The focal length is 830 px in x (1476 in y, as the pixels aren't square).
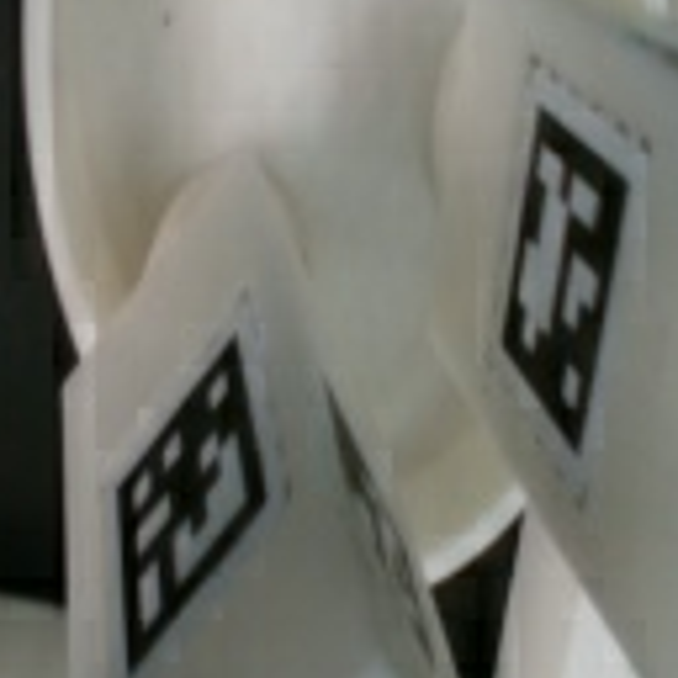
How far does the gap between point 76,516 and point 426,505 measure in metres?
0.072

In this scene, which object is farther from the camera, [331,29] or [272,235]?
[331,29]

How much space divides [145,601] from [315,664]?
28 millimetres

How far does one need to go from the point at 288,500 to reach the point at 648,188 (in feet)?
0.151

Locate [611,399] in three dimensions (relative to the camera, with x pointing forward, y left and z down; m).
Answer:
(0.101, -0.033, 0.004)

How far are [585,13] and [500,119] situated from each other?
19mm

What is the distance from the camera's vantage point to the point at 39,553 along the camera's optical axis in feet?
0.586

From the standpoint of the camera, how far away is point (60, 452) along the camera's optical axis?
175 mm

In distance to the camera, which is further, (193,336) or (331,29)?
(331,29)

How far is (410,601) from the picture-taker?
0.334 ft

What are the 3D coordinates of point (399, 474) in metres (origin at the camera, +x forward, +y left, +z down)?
(0.167, -0.012, 0.015)

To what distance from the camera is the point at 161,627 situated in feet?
0.308

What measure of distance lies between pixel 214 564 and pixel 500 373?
50 mm

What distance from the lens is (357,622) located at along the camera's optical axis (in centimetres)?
7.7

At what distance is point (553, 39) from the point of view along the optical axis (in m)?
0.115

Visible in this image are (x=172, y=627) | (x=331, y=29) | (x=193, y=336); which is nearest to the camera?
(x=172, y=627)

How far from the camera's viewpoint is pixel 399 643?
0.277 ft

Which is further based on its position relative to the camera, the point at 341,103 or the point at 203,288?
the point at 341,103

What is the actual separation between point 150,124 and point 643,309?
93 millimetres

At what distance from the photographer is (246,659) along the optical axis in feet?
0.277

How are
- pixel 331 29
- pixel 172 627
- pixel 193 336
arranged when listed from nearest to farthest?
pixel 172 627
pixel 193 336
pixel 331 29

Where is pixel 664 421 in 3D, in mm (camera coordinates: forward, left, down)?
(92, -36, 5)

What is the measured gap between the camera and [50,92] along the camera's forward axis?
5.18 inches
